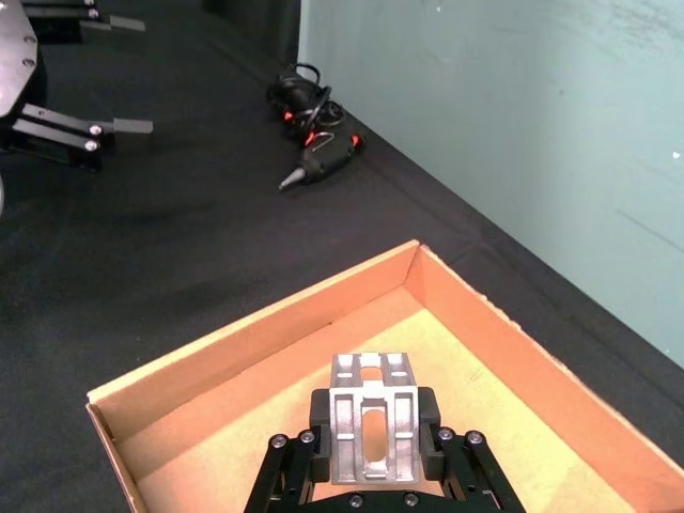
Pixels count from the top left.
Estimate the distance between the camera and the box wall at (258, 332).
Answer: 8.6 inches
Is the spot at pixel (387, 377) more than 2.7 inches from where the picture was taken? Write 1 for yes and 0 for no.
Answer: 1
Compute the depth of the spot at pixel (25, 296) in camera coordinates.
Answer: 9.4 inches
